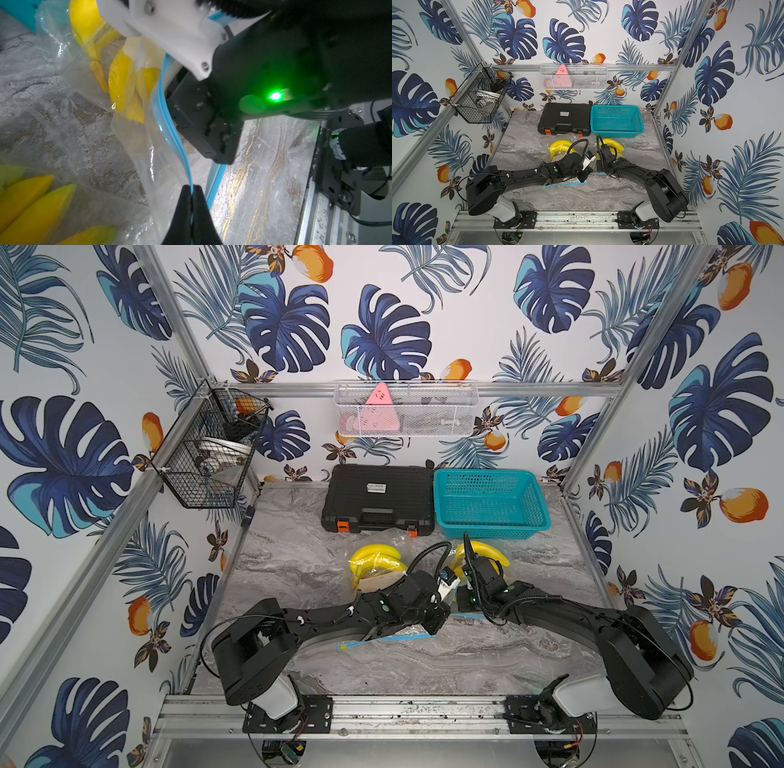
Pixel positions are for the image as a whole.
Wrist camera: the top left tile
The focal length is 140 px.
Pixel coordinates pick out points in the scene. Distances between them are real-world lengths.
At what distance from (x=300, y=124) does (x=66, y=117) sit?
15.35 inches

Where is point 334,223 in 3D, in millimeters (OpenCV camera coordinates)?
(218, 156, 212)

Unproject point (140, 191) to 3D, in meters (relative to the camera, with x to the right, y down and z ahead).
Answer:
(-0.066, 0.090, 0.172)

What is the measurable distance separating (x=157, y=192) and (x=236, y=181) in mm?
114

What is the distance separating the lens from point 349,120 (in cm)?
29.0

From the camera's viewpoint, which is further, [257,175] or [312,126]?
[312,126]

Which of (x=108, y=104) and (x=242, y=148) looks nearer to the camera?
(x=108, y=104)

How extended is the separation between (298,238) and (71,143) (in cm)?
33.1

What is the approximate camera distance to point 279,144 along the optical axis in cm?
24.3

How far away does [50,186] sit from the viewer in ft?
0.499

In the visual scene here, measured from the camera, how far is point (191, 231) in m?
0.064

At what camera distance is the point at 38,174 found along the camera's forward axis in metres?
0.156

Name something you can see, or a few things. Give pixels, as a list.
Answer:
- clear zip-top bag (161, 148)
- blue zip strip (165, 118)

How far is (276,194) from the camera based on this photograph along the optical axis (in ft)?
0.689

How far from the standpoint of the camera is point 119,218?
0.159 m

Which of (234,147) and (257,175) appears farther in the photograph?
(257,175)

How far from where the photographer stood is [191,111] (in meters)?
0.093
